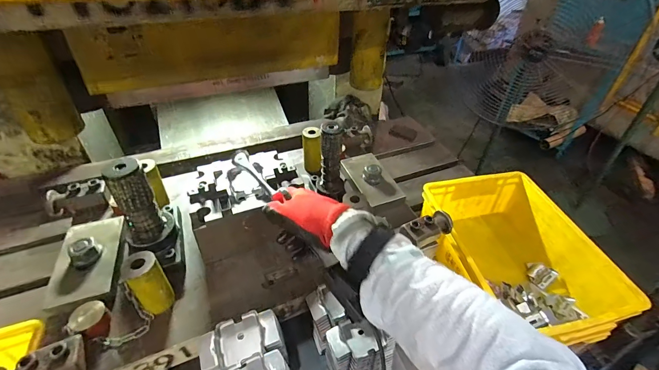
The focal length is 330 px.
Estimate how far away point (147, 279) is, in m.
0.415
